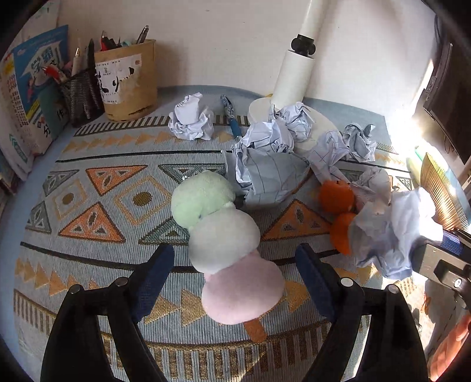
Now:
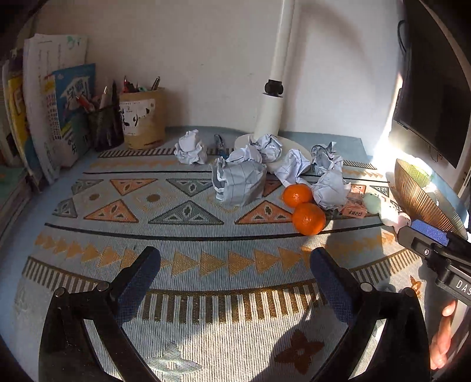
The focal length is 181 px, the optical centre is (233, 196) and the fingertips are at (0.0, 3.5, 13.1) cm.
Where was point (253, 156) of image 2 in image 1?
[285, 138]
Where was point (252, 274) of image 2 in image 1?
[283, 313]
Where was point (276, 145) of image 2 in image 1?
[307, 120]
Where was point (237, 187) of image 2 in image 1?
[268, 196]
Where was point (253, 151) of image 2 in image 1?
[283, 131]
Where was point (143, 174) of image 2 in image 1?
[128, 158]
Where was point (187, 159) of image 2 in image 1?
[186, 134]
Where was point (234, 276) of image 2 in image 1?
[262, 319]
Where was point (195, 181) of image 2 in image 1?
[199, 168]
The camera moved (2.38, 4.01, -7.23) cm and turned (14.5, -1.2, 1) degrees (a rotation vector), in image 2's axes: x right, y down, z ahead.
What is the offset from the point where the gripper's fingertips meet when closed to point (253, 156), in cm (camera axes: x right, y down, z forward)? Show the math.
Same point in image 1: (285, 138)
Lens distortion: small
Corrected for the turn = (285, 138) rotated by (-14.5, 1.2, -1) degrees = (286, 185)
Disparity in x = 286 - 253 = 33 px
Pixels from centre = 286 - 233 = 53 px
Depth = (focal length × move right - pixels from centre × move ahead) / disparity = (181 × 2.38 - 53 × (-7.23)) / 33 = (430.78 - (-383.19)) / 33 = 813.97 / 33 = 24.7 cm
Right of the camera ≈ 2.9 cm
Down from the camera ≈ -5.6 cm
From the fingertips = (right, down, depth) - fingertips = (2.9, -5.6, 24.7) - (0.0, 3.5, 13.1) = (2.9, -9.1, 11.6) cm
Would the fingertips close on that exact spot? no
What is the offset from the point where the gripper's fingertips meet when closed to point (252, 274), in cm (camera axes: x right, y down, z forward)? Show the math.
Same point in image 1: (283, 313)
Lens distortion: too large to triangulate
Depth by eye ≈ 15.7 cm
Right of the camera ≈ 1.8 cm
Down from the camera ≈ 7.3 cm
From the fingertips = (right, down, depth) - fingertips = (1.8, 7.3, 15.7) - (0.0, 3.5, 13.1) = (1.8, 3.8, 2.6) cm
Would the fingertips close on that exact spot? no
